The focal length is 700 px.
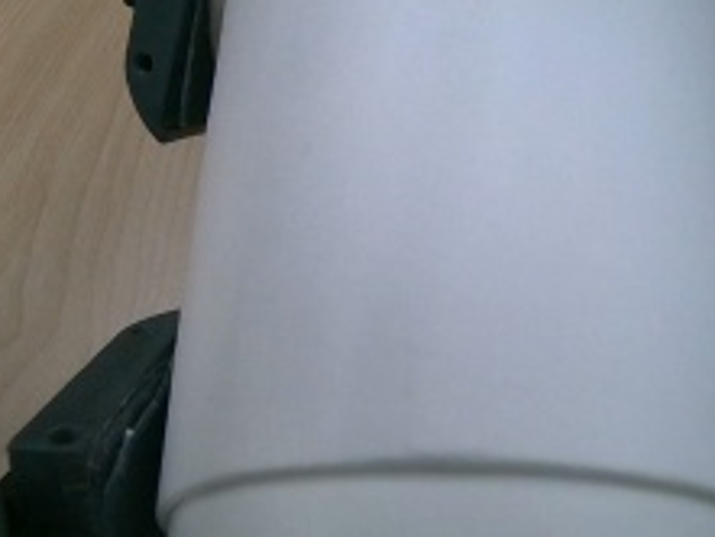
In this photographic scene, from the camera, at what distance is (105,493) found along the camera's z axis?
67mm

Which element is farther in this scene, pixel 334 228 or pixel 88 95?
pixel 88 95

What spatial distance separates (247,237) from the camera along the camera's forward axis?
0.07 metres

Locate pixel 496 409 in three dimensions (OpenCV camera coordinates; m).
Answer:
(0.011, 0.011, 0.055)

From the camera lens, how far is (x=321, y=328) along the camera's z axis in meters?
0.06

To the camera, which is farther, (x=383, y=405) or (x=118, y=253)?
(x=118, y=253)

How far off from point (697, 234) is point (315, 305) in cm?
3.6

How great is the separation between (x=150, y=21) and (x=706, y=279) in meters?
0.09

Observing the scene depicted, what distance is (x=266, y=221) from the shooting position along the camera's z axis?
68mm

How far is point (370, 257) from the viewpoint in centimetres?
6.2

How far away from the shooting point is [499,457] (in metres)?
0.05

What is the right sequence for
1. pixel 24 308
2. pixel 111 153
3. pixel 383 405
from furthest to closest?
pixel 111 153 > pixel 24 308 > pixel 383 405

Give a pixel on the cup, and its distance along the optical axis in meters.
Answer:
(473, 247), 0.060 meters

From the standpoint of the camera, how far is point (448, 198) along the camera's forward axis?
6.2cm

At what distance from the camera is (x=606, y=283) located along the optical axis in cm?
6.0

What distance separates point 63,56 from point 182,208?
0.306 feet

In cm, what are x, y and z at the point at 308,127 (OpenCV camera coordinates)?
(-0.5, -1.3, 6.8)
